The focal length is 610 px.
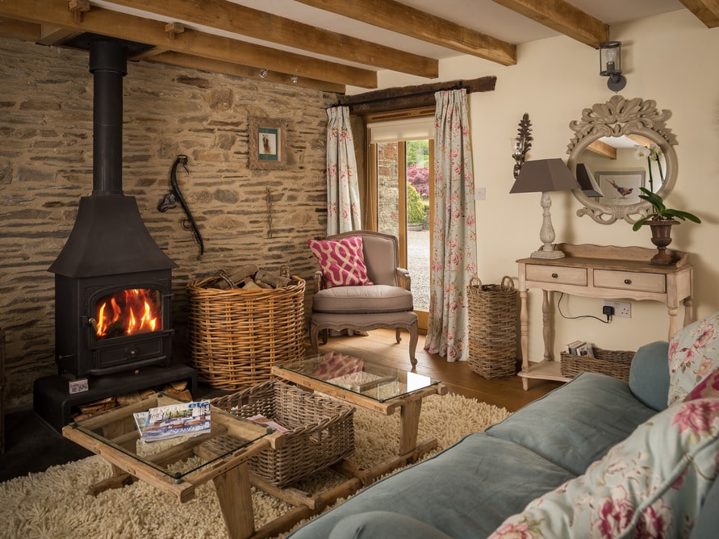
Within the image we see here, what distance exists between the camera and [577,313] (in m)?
4.40

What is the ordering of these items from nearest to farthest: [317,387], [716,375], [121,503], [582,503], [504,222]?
[582,503] → [716,375] → [121,503] → [317,387] → [504,222]

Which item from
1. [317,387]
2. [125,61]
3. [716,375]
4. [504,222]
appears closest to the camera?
[716,375]

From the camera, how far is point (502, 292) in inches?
175

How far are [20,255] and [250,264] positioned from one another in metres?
1.81

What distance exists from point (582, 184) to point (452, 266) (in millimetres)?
1159

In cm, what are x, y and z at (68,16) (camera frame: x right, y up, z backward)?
(-159, 138, -327)

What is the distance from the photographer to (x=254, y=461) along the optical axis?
2647 mm

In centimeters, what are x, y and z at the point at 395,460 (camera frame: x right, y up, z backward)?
(17, -90, -287)

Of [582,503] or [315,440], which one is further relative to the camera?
[315,440]

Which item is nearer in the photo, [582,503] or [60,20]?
[582,503]

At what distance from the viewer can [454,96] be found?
4783 millimetres

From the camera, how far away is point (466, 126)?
4758 mm

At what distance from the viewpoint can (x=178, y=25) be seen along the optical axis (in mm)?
3691

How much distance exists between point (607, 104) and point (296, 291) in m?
2.49

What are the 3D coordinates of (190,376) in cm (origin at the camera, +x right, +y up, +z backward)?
(-107, -68, -381)

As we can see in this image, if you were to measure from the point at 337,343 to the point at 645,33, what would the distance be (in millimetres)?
3341

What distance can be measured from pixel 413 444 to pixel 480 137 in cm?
273

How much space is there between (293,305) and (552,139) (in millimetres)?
2230

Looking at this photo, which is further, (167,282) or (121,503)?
(167,282)

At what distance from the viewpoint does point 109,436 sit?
93.3 inches

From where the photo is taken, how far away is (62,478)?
110 inches

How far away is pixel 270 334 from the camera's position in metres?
4.21
